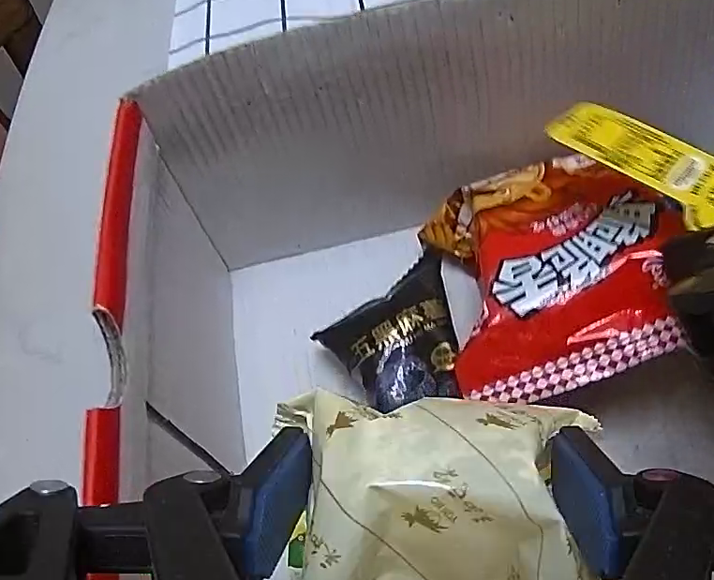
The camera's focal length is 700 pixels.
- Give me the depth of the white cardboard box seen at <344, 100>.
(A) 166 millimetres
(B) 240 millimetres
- B
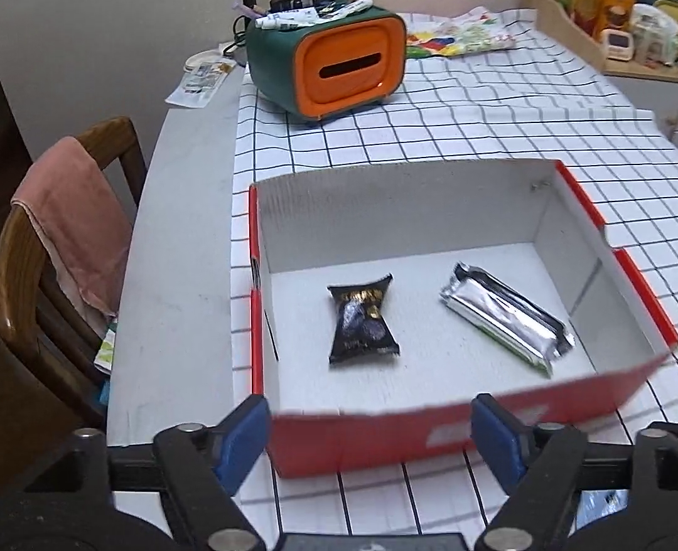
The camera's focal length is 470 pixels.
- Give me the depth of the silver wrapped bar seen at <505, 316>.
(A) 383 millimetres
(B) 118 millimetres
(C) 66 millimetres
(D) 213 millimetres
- A
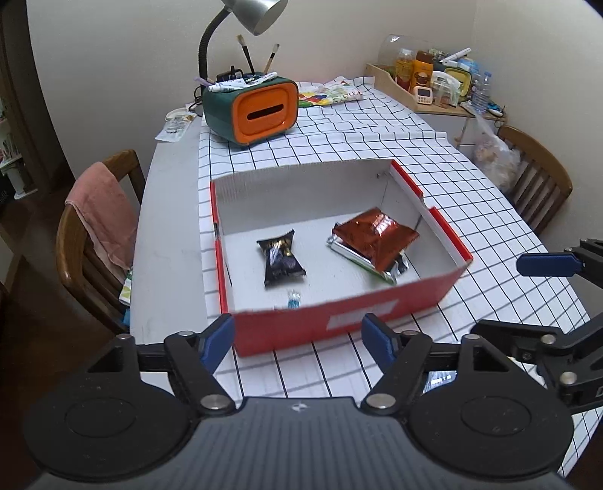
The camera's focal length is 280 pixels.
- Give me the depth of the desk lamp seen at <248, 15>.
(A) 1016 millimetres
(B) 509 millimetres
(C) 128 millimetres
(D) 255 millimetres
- B
